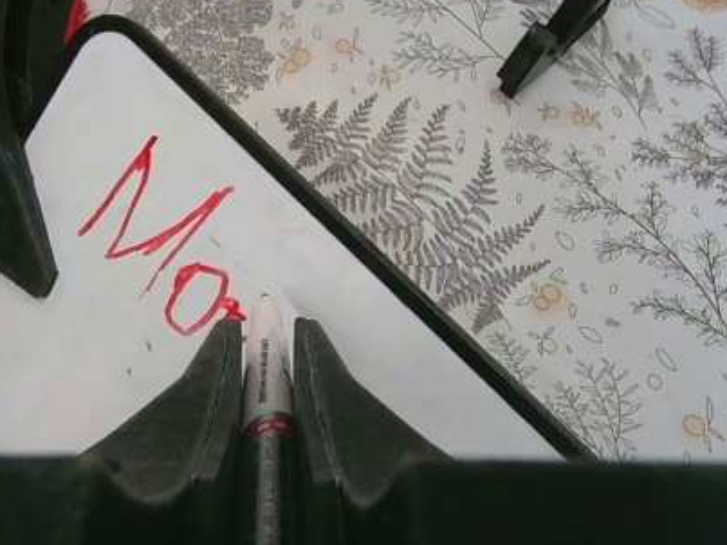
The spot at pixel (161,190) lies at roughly 0.23 m from the camera.
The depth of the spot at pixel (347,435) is 0.09 m.
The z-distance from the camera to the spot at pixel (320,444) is 0.09 m.
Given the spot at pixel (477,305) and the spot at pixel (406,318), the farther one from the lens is the spot at pixel (477,305).
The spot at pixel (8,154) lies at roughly 0.24 m from the camera.
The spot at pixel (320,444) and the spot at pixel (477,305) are 0.26 m apart.
